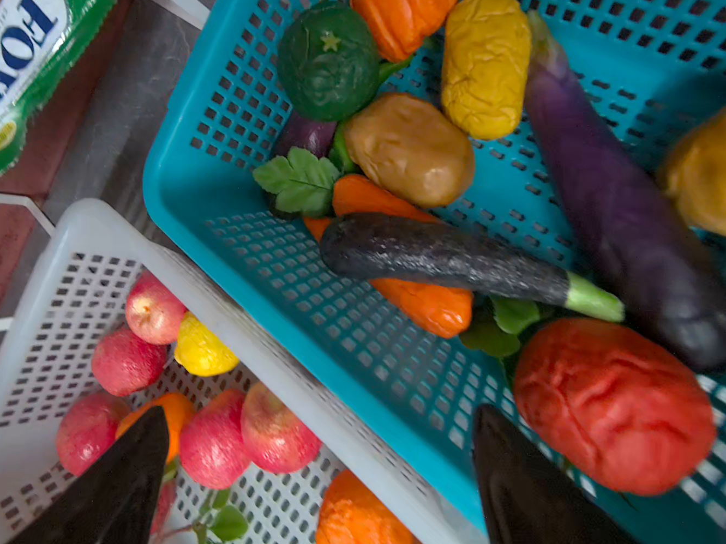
**Question:** Which lateral direction decreases the gripper's distance from the rough red round fruit seen at (x=617, y=405)?
**Answer:** right

**Question:** Does the yellow fruit seen at (x=207, y=357) show up to the right of the hand in the frame?
**Answer:** No.

**Question:** Moving the rough red round fruit seen at (x=617, y=405) horizontally to reach the dark green round vegetable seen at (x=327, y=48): right or left?
**Answer:** left

**Question:** What vertical direction in the picture is the rough red round fruit seen at (x=617, y=405) from the dark green round vegetable, up or down?
**Answer:** down

**Question:** To reach the yellow fruit seen at (x=207, y=357), which is stationary, would the rough red round fruit seen at (x=617, y=405) move closer to the camera or farther from the camera?
**Answer:** farther

**Question:** In the frame, which way do you look from the dark green round vegetable to find the yellow fruit seen at (x=207, y=357): down or up?
**Answer:** down

